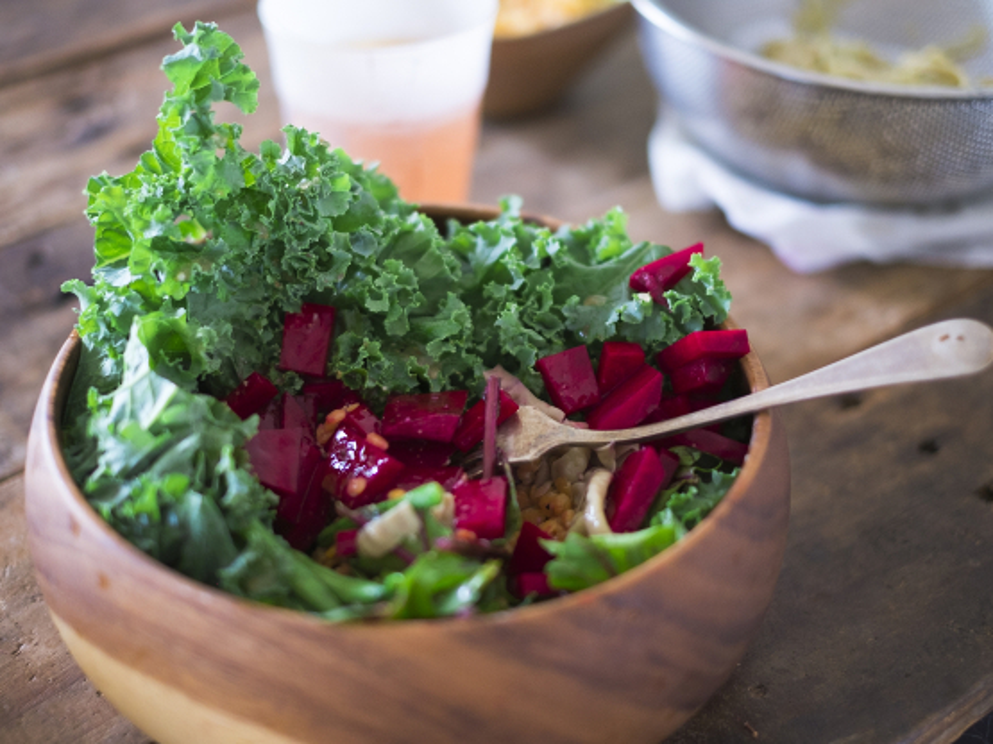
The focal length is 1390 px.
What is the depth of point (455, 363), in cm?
53.1
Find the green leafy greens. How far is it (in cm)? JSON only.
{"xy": [392, 335], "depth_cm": 53.0}
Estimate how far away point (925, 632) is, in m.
0.53
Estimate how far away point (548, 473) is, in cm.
51.5
